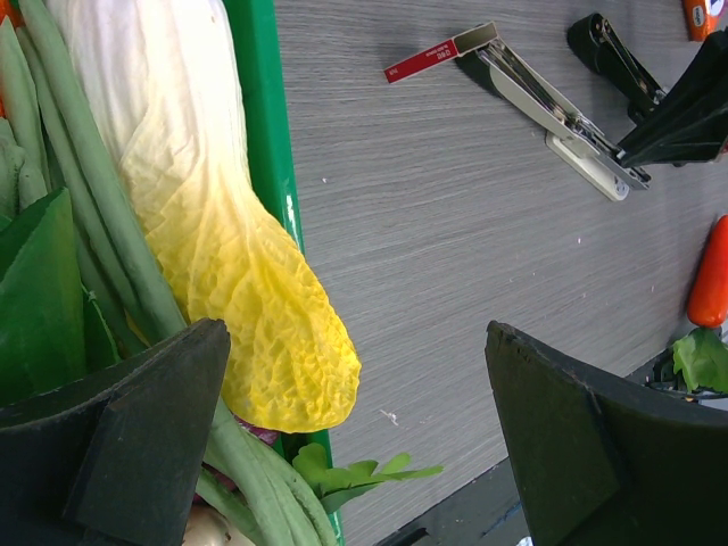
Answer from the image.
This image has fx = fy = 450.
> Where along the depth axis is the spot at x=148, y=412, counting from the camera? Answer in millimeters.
~94 millimeters.
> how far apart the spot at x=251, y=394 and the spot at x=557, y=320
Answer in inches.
~15.1 inches.
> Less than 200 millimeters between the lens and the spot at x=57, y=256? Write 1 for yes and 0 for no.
1
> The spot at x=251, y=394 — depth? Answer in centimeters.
~16.2 centimeters.
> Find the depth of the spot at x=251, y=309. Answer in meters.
~0.169 meters.
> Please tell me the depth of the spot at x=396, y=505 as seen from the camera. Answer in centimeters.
~36.2 centimeters.
